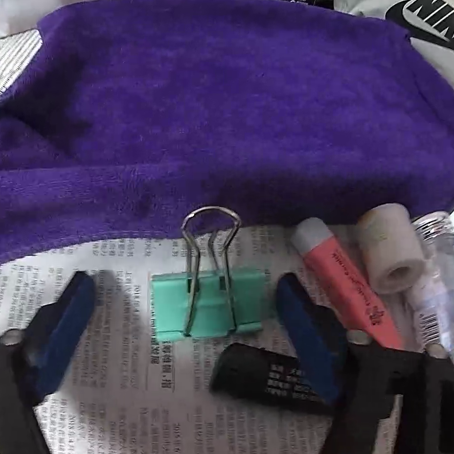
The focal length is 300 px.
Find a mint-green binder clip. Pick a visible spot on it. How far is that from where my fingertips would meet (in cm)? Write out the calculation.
Where the fingertips would meet: at (185, 276), depth ≈ 13.1 cm
Mint-green binder clip: at (193, 303), depth ≈ 10.3 cm
Forward = object depth - fingertip depth = 10.3 - 13.1 = -2.8 cm
Right of the fingertips ≈ 0.3 cm
Down from the fingertips ≈ 0.3 cm
Straight-line distance = √(forward² + right² + down²) = √((-2.8)² + 0.3² + 0.3²) = 2.8 cm
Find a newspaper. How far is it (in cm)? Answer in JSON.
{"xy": [134, 418], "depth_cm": 8.9}
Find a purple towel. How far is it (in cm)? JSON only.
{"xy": [150, 109], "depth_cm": 17.6}
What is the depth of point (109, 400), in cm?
9.2
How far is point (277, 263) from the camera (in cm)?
12.8
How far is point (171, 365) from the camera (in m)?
0.102
